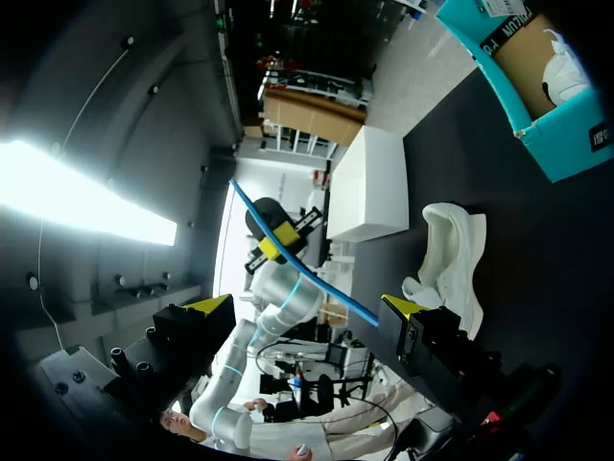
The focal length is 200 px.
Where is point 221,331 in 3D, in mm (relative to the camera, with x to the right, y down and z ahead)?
(-45, 54, 87)

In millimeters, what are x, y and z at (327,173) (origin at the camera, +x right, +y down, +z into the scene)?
(491, -1383, 5159)

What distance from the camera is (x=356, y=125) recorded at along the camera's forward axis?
3.064m

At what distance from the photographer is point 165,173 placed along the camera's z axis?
298.5 cm

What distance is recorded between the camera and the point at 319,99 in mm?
2910

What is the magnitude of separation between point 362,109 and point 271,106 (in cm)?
158.5

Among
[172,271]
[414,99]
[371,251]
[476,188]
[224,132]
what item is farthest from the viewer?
[224,132]

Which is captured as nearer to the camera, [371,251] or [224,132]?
[371,251]

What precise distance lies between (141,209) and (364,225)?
198.9 centimetres

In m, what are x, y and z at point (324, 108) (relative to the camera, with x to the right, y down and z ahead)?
(0.270, -1.994, 3.011)

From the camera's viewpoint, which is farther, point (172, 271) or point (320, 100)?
point (172, 271)

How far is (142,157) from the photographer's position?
2.189 m

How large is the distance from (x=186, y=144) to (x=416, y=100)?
414.6cm

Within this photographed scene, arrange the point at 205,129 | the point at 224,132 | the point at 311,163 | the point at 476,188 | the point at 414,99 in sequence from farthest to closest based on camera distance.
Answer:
the point at 311,163 > the point at 224,132 > the point at 205,129 > the point at 414,99 > the point at 476,188

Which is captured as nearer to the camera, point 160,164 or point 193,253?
point 160,164

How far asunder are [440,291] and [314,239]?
5.693 feet

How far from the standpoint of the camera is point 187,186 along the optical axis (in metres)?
3.993

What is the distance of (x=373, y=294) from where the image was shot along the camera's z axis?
0.655 m

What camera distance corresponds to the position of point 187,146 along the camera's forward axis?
3.518 m

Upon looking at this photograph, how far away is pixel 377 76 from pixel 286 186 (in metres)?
3.349

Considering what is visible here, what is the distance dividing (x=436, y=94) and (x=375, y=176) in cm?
156.5

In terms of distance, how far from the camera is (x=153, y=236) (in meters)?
1.710

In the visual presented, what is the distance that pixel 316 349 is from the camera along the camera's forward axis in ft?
6.542
